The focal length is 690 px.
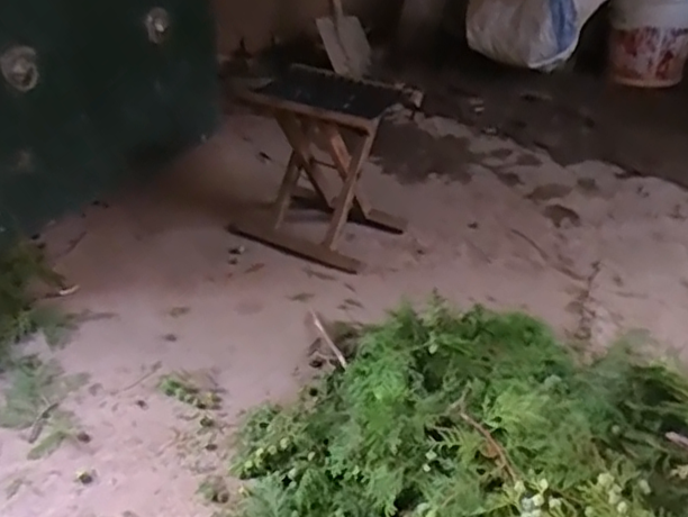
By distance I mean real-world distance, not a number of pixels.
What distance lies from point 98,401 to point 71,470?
0.484 ft

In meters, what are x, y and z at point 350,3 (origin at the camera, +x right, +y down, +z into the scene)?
(0.020, -0.809, 2.203)

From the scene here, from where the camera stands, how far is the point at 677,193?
1.665m

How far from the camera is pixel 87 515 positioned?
0.937m

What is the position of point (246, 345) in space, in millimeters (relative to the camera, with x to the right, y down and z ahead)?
(-172, 154, 1227)

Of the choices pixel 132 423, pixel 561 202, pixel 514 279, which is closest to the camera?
pixel 132 423

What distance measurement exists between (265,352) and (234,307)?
15.7 cm

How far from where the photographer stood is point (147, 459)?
102.3cm

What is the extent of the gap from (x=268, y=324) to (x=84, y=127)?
53.3 cm

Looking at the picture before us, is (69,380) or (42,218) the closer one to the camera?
(69,380)

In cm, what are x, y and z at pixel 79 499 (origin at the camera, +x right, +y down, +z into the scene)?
(-36.8, 33.5, 96.3)

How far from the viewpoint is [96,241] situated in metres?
1.443

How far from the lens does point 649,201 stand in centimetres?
164.3

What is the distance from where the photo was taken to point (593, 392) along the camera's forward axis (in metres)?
0.919

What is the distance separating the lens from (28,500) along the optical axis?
37.93 inches

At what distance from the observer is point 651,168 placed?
5.860 ft

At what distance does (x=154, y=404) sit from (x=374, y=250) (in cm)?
58.8

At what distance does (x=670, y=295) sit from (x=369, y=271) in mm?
578

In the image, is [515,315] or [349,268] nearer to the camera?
[515,315]

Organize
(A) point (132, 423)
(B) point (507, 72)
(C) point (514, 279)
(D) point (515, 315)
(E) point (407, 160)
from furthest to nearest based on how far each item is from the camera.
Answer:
(B) point (507, 72) → (E) point (407, 160) → (C) point (514, 279) → (D) point (515, 315) → (A) point (132, 423)

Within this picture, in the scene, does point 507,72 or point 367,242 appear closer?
point 367,242

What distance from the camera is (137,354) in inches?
48.03

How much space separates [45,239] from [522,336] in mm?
979
